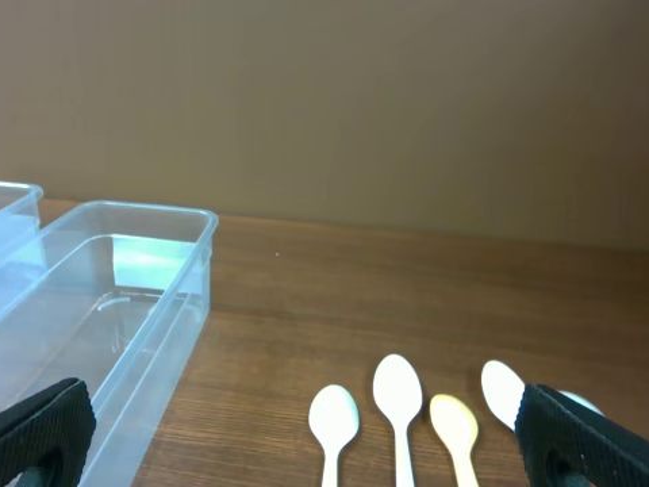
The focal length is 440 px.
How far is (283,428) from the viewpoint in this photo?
0.310 meters

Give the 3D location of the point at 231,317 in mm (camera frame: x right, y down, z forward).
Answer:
(-89, 71, 419)

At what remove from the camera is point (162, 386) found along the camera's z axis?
30.0cm

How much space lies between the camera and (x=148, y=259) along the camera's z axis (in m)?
0.414

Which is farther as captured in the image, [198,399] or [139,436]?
[198,399]

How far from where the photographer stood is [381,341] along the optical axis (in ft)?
1.335

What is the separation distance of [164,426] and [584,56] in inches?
23.02

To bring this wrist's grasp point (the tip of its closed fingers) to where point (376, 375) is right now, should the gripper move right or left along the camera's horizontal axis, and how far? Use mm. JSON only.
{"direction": "right", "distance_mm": 45}

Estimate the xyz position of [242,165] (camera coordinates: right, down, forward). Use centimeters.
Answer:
(-11.4, -10.8, 60.3)

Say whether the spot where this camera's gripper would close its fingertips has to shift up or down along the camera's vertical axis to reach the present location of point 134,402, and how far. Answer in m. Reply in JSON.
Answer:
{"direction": "down", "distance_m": 0.058}

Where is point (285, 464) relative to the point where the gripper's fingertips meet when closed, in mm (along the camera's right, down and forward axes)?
(-21, 110, 189)

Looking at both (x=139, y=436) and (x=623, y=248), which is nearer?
(x=139, y=436)

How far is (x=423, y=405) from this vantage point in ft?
1.123

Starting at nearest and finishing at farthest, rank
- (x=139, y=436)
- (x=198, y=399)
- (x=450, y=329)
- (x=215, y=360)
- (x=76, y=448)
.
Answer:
(x=76, y=448) < (x=139, y=436) < (x=198, y=399) < (x=215, y=360) < (x=450, y=329)

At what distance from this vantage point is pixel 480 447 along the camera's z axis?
31.2cm

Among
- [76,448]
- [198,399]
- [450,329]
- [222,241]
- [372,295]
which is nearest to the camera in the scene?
[76,448]

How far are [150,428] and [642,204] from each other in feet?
2.153

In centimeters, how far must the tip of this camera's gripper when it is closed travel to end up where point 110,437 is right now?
17.7

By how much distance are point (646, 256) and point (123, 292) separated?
678 mm

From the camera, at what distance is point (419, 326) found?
43.2cm

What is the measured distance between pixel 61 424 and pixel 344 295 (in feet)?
1.295

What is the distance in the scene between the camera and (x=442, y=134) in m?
0.572

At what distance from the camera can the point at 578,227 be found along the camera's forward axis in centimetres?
62.8

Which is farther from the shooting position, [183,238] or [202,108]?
[202,108]

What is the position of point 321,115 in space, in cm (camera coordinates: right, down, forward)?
(-0.5, -16.5, 56.6)

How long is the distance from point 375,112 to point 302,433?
15.78 inches

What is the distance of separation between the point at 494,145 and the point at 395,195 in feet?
0.462
